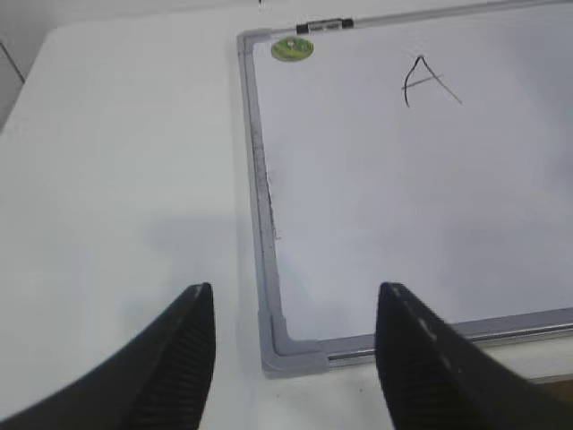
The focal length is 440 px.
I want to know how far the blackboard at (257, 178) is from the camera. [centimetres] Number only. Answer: 43.2
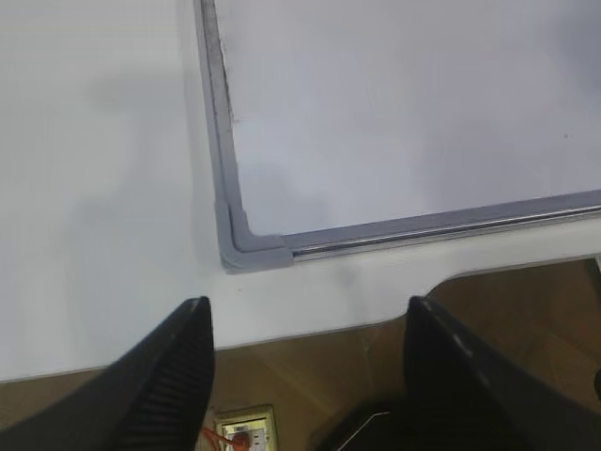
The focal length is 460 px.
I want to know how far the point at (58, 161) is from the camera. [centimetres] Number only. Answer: 33.7
